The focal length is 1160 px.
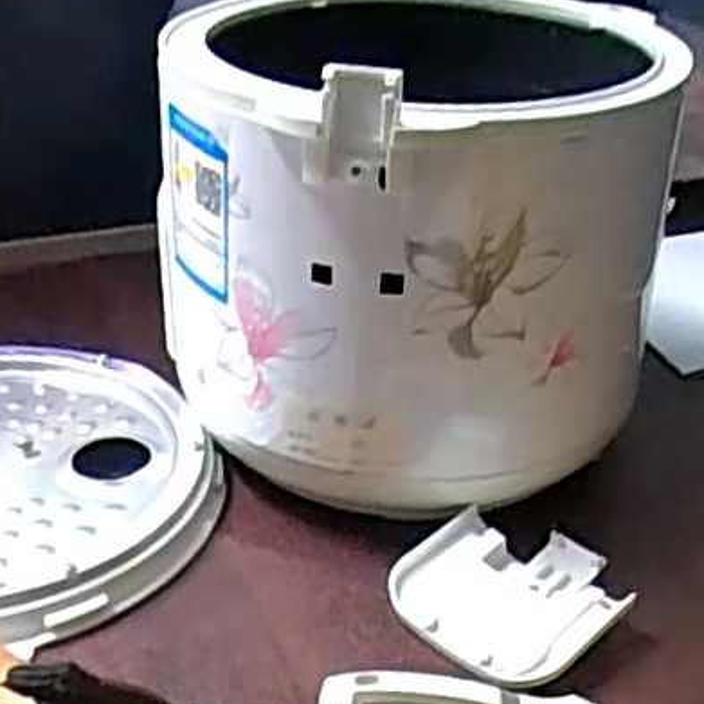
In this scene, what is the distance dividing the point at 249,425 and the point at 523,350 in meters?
0.11

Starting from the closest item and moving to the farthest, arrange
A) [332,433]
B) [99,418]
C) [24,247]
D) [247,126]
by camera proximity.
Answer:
[247,126]
[332,433]
[99,418]
[24,247]

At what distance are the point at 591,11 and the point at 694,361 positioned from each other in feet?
0.65

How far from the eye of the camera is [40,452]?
0.50 metres

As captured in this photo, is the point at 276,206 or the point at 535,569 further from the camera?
the point at 535,569

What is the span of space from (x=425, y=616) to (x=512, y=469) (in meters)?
0.07

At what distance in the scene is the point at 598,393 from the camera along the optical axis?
453 mm

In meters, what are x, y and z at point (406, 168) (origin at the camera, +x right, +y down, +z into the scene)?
(0.017, -0.059, 0.376)

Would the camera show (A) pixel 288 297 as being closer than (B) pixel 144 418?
Yes

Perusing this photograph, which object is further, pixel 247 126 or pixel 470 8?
pixel 470 8

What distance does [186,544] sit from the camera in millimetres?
456

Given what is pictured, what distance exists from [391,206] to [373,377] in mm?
68

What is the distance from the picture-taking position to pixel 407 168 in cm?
37.6

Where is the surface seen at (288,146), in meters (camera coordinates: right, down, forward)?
(-0.021, -0.067, 0.382)

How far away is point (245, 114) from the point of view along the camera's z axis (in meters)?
0.40

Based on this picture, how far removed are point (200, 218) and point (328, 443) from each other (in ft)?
0.32

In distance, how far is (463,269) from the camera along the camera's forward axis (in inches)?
15.73

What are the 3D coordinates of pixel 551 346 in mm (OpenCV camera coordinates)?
(73, -2, 425)

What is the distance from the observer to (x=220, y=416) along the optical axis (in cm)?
47.4

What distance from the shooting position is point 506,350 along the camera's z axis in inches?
16.51

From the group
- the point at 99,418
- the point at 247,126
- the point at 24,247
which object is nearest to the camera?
the point at 247,126

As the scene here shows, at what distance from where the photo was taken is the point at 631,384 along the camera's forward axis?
1.570 feet

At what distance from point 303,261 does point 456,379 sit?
70 millimetres
